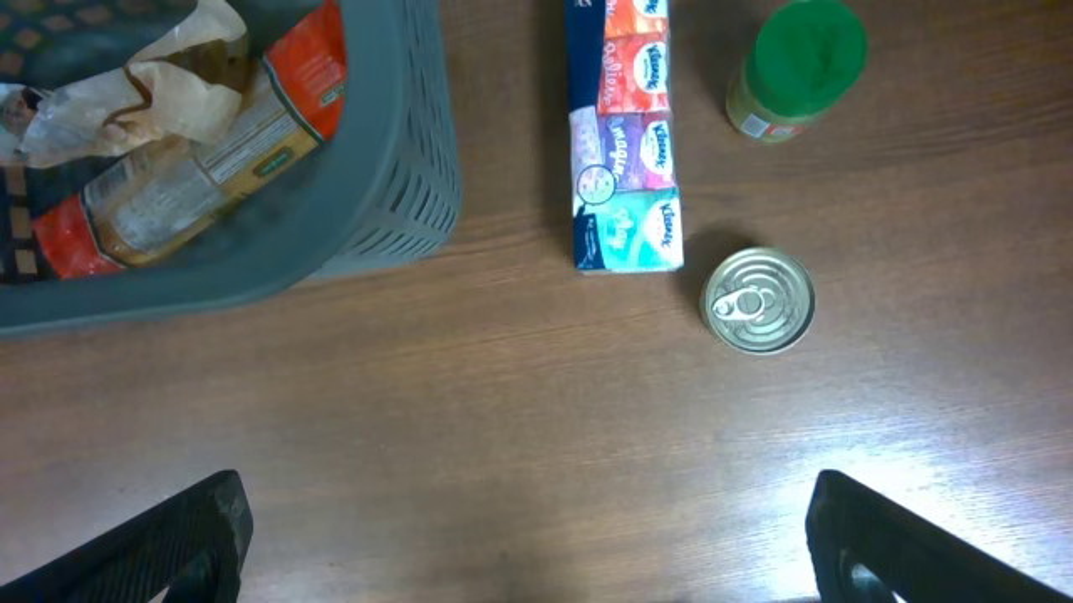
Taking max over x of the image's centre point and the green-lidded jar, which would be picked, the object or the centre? The object.
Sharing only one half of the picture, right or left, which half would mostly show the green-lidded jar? Right.
